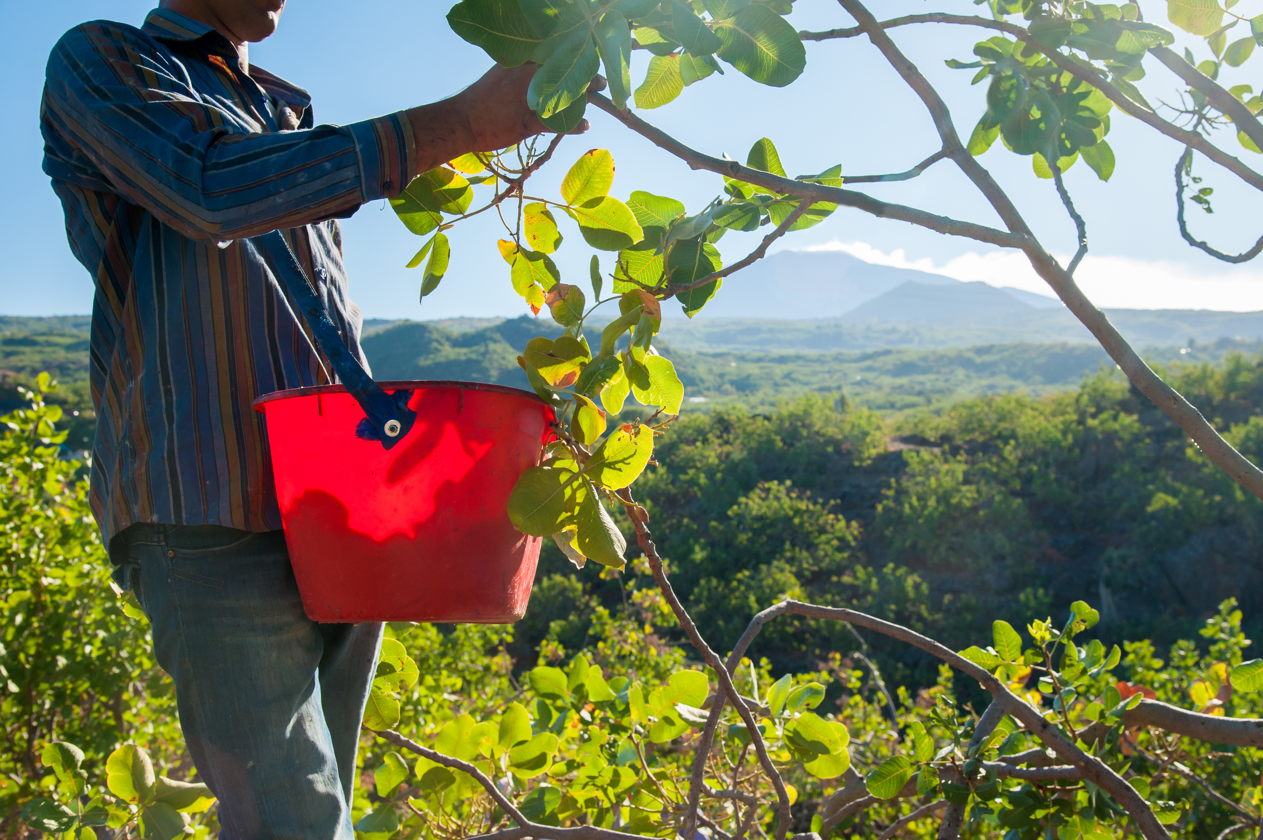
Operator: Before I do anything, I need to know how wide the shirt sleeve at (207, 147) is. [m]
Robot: That'd be about 0.161 m.
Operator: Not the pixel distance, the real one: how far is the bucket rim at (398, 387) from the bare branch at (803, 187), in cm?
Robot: roughly 58.5 cm
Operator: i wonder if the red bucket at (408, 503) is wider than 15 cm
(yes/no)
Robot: yes
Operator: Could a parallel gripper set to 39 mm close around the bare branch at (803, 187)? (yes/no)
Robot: yes
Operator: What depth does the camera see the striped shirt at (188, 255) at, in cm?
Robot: 138.2 cm.
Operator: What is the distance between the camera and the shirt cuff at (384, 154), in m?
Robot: Looks like 1.219 m.
